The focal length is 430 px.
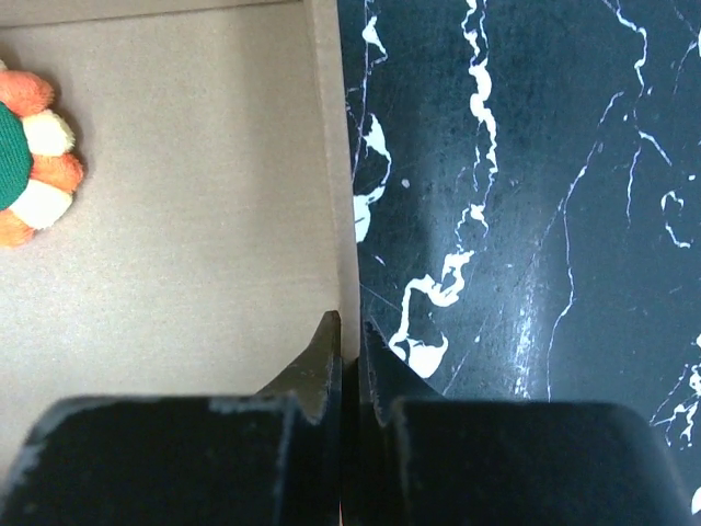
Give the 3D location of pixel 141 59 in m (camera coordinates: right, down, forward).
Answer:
(-0.069, -0.068, 0.138)

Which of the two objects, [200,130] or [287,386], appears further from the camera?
[200,130]

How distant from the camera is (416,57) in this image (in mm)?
145

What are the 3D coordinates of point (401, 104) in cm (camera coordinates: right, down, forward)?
(1.6, -5.7, 14.8)

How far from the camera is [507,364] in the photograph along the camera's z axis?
0.17 meters

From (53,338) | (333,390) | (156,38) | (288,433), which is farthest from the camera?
(53,338)

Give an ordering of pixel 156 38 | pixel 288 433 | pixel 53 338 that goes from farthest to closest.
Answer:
pixel 53 338, pixel 156 38, pixel 288 433

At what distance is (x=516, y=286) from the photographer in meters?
0.16

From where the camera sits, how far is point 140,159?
0.14m

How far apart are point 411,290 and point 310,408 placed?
95 mm

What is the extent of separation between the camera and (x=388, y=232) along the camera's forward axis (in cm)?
15.7

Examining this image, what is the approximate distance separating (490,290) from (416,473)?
0.14 metres

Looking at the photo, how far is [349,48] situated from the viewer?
145 mm

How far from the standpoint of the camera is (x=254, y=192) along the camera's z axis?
0.15 metres

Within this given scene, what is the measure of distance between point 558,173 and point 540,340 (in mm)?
64

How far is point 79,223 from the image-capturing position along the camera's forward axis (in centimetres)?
14.8

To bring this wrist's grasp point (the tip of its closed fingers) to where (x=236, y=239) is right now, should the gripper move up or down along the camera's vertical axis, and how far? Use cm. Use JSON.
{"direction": "up", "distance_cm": 2.9}

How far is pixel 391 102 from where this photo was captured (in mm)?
148

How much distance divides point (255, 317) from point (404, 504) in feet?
0.44

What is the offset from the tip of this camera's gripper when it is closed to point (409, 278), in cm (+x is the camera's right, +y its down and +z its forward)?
(2.2, -1.5, 1.2)

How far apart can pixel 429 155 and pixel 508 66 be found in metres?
0.04

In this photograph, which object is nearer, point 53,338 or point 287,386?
point 287,386

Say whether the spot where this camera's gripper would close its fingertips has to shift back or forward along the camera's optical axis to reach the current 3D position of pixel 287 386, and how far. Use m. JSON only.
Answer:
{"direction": "back", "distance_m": 0.064}

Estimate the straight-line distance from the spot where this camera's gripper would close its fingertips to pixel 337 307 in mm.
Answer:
12

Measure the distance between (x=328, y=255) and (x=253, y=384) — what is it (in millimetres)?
58

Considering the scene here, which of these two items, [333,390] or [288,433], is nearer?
[288,433]

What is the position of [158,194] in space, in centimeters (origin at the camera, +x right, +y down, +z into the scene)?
(-6.8, -2.5, 14.8)
